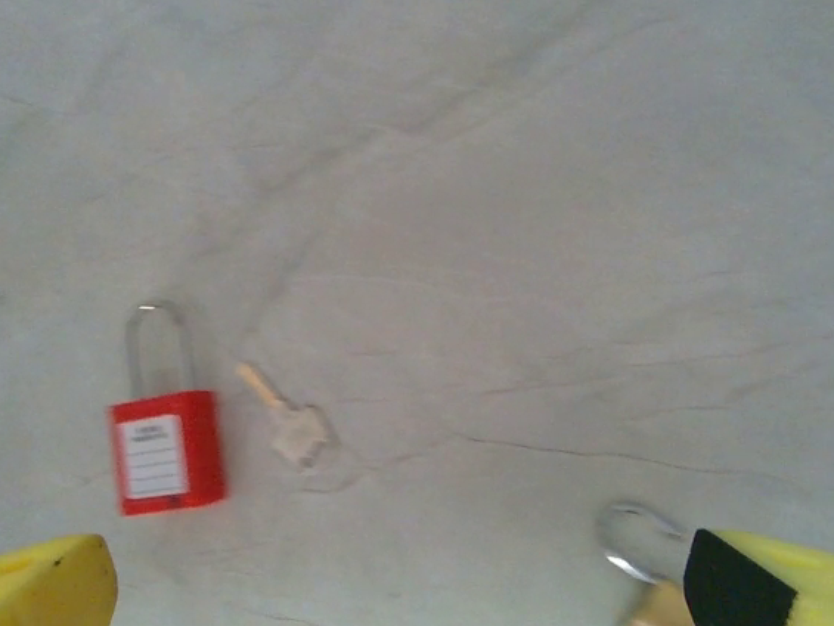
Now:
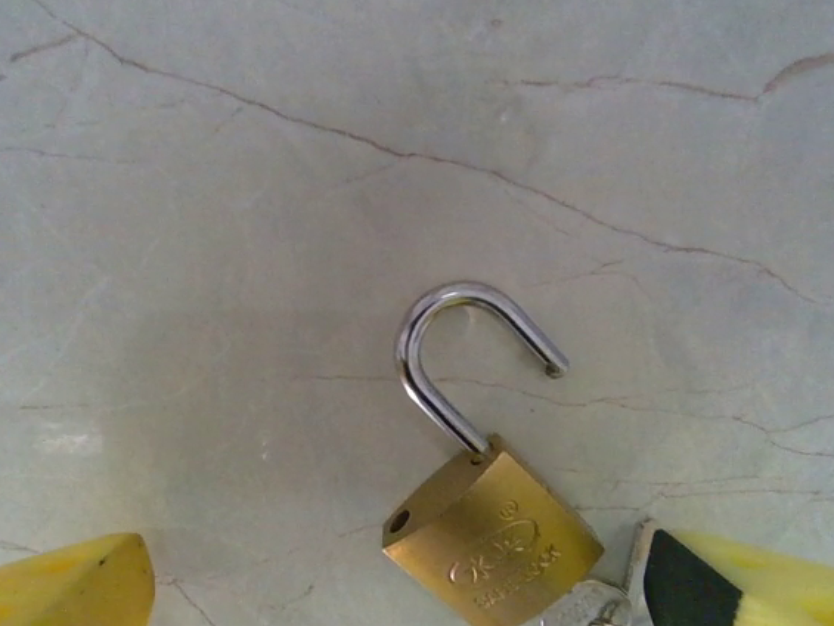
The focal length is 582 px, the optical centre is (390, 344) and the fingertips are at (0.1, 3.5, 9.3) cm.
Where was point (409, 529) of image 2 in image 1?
[627, 625]
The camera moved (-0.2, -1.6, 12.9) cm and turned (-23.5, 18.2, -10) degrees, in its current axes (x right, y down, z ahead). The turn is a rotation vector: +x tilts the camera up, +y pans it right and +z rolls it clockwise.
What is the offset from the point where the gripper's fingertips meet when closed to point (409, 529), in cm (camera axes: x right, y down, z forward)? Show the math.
Same point in image 1: (627, 625)
Lens distortion: small
With the camera's turn undone = (627, 625) rotated by (23.5, -18.2, 10) degrees = (392, 374)
Disparity in y = 374 − 529 = -155 px
Pixels from centre = 374 − 344 = 30 px
Depth = (focal length × move down − pixels from centre × move ahead) ÷ disparity = (582 × (-1.6) − 30 × 12.9) ÷ (-155) = (-931.2 − 387) ÷ (-155) = -1318.2 ÷ (-155) = 8.5 cm
Right of the camera = (x − centre x) × depth ÷ focal length = (409 − 390) × 8.5 ÷ 582 = 0.3 cm
Down from the camera = (y − centre y) × depth ÷ focal length = (529 − 344) × 8.5 ÷ 582 = 2.7 cm
From the fingertips = (right, down, depth) − fingertips = (0.3, 2.7, 8.5) − (0.1, 3.5, 9.3) = (0.2, -0.8, -0.8) cm
Would closing now pinch that exact spot? maybe
